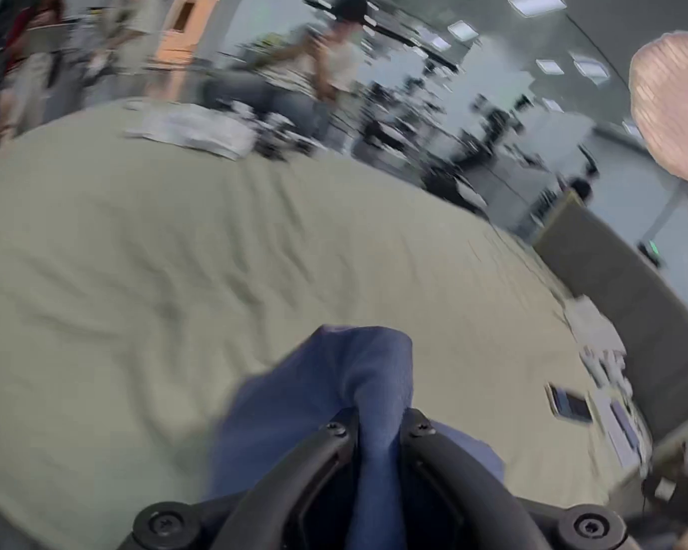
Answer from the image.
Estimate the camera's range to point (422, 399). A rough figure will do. roughly 32 centimeters
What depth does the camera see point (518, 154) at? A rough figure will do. roughly 229 centimeters
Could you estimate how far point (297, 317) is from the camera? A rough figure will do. roughly 35 centimeters
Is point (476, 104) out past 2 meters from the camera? yes
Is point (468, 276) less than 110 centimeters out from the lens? yes
